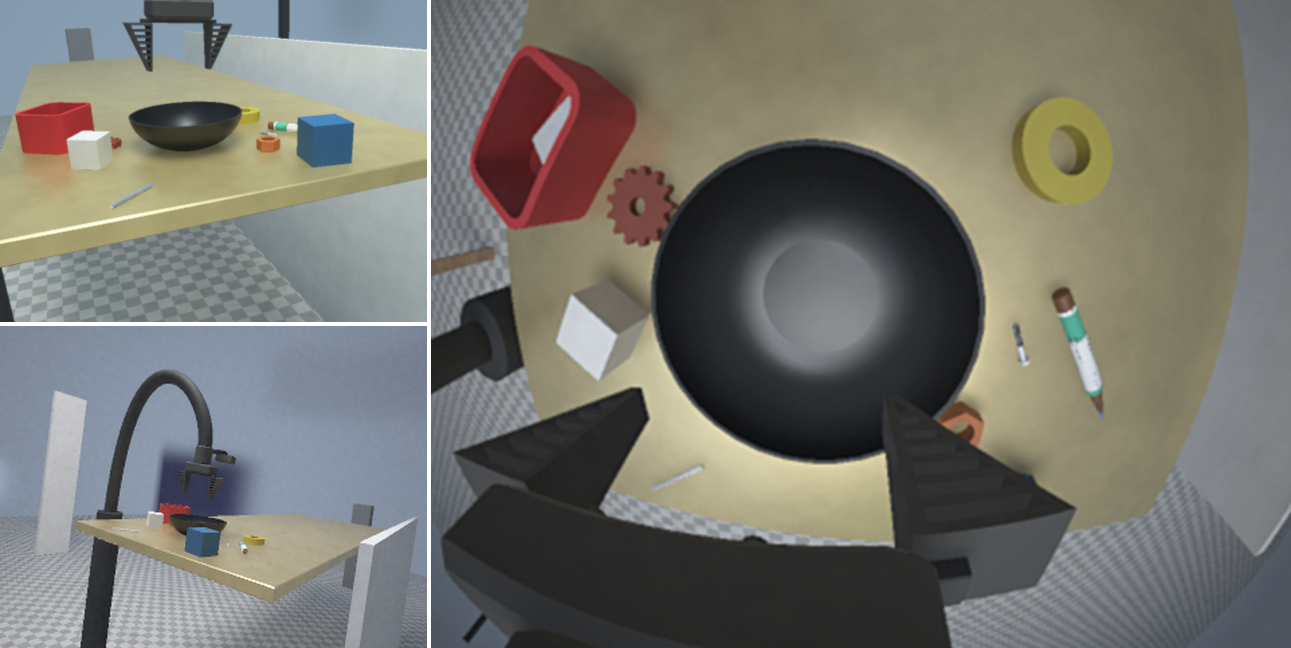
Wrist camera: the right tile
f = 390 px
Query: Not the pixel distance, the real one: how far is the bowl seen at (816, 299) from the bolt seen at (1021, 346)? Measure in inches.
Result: About 5.7 inches.
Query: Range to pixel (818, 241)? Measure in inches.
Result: About 9.3 inches.
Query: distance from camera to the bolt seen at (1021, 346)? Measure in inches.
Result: About 10.0 inches.
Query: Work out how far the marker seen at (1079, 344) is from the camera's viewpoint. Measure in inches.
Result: About 9.7 inches.
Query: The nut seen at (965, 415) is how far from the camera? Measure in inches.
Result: About 10.2 inches.
